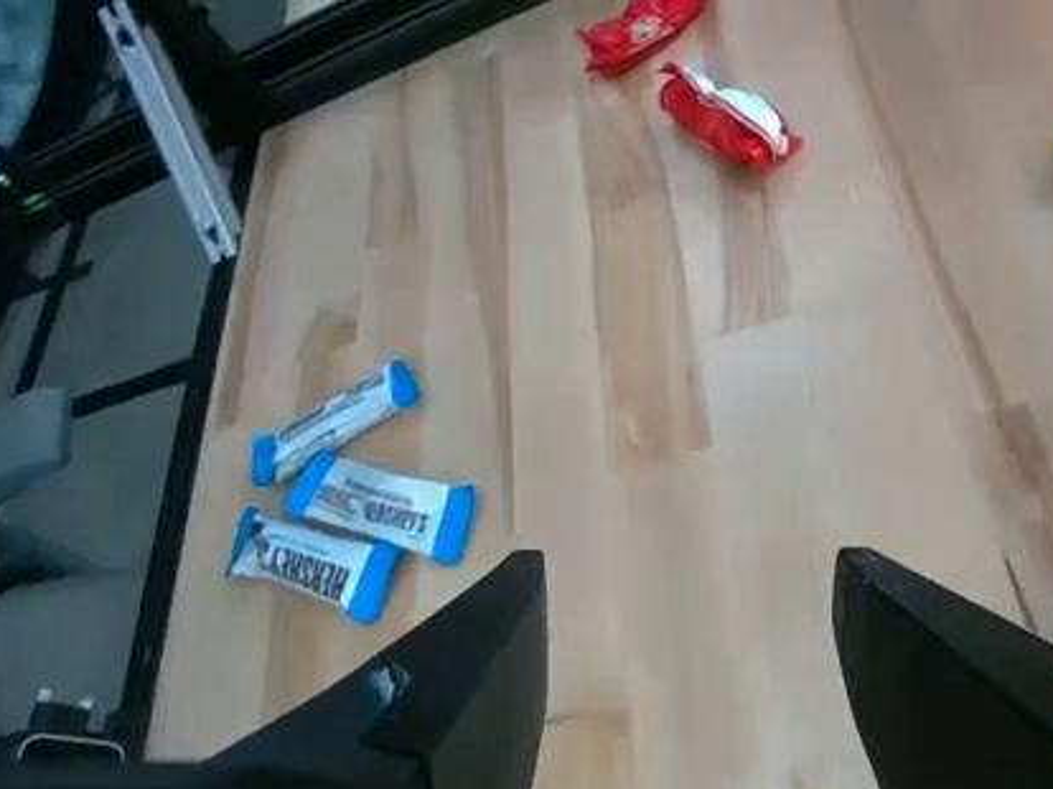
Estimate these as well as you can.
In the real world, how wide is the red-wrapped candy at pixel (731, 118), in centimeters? Somewhere near 2.8 centimeters.
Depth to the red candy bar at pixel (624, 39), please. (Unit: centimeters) Estimated at 43.1 centimeters.
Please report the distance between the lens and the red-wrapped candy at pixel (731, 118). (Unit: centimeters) 36.3 centimeters, roughly.
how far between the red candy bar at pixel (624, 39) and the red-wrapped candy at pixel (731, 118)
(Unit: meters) 0.107 meters or so.
